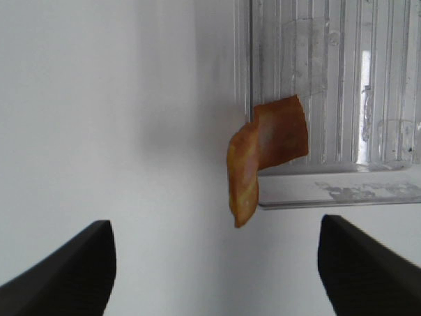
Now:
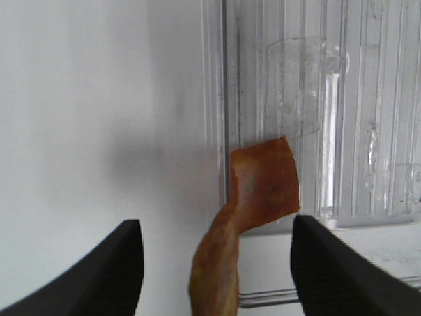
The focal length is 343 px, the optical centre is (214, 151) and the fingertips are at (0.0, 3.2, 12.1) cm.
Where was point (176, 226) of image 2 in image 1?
[212, 166]
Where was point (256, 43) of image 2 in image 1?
[275, 22]
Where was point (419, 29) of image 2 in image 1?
[404, 10]
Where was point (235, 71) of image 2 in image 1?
[258, 44]
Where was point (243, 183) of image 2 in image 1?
[264, 131]
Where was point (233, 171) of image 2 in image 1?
[256, 122]
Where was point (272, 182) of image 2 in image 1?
[286, 131]
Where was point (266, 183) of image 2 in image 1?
[282, 132]
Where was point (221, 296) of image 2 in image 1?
[246, 177]
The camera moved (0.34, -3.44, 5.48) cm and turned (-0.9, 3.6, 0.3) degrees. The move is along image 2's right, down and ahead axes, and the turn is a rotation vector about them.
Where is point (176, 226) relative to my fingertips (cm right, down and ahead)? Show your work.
Match in image 1: (212, 166)
Lens distortion: small
Without the rotation = (212, 166) rotated by (0.9, -3.6, -0.3) degrees = (190, 161)
Disparity in y = 161 − 226 = -65 px
Pixels from centre = 161 − 151 = 10 px
Depth = (focal length × move down − pixels from centre × move ahead) ÷ disparity = (343 × (-3.44) − 10 × 5.48) ÷ (-65) = (-1179.92 − 54.8) ÷ (-65) = -1234.72 ÷ (-65) = 19.0 cm
Right of the camera = (x − centre x) × depth ÷ focal length = (176 − 214) × 19.0 ÷ 343 = -2.1 cm
Down from the camera = (y − centre y) × depth ÷ focal length = (226 − 151) × 19.0 ÷ 343 = 4.2 cm
From the fingertips = (right, down, depth) − fingertips = (-2.1, 4.2, 19.0) − (0.0, 3.2, 12.1) = (-2.1, 1.0, 6.9) cm
Would the fingertips close on that exact spot? no
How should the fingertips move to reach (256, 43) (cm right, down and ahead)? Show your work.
Match in image 1: (275, 22)
Lens distortion: small
Without the rotation = (275, 22) rotated by (0.9, -3.6, -0.3) degrees = (253, 17)
Disparity in y = 17 − 43 = -26 px
Pixels from centre = 17 − 151 = -134 px
Depth = (focal length × move down − pixels from centre × move ahead) ÷ disparity = (343 × (-3.44) − (-134) × 5.48) ÷ (-26) = (-1179.92 − (-734.32)) ÷ (-26) = -445.6 ÷ (-26) = 17.1 cm
Right of the camera = (x − centre x) × depth ÷ focal length = (256 − 214) × 17.1 ÷ 343 = 2.1 cm
Down from the camera = (y − centre y) × depth ÷ focal length = (43 − 151) × 17.1 ÷ 343 = -5.4 cm
From the fingertips = (right, down, depth) − fingertips = (2.1, -5.4, 17.1) − (0.0, 3.2, 12.1) = (2.1, -8.6, 5.0) cm
Would the fingertips close on that exact spot? no
